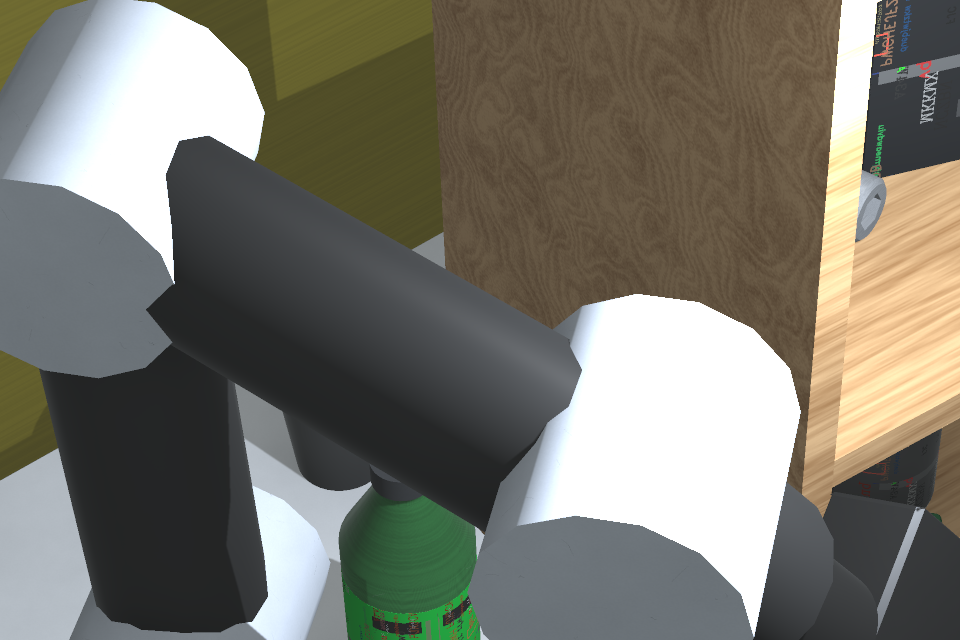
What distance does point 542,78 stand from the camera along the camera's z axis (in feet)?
3.829

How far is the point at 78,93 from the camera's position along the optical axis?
0.974 meters

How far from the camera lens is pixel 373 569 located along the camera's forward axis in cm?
126.9

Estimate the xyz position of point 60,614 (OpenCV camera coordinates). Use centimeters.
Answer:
(-22.0, 15.4, 142.5)

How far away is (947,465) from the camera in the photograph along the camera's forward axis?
57.47 inches

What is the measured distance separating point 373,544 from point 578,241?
17.9 cm

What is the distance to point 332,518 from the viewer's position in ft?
4.814

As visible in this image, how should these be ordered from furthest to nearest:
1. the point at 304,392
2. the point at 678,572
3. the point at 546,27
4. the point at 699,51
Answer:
1. the point at 546,27
2. the point at 699,51
3. the point at 304,392
4. the point at 678,572

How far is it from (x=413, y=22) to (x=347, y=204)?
142 millimetres

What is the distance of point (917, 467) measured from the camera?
1.399 metres

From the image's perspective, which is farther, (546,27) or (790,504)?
(546,27)

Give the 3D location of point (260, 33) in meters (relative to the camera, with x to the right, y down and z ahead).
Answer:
(-0.140, -0.182, 1.728)

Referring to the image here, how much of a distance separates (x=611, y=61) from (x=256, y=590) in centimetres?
26.9

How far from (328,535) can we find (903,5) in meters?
0.462

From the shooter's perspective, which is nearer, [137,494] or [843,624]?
[843,624]

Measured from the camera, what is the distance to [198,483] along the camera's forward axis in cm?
107.9

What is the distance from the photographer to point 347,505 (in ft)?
4.835
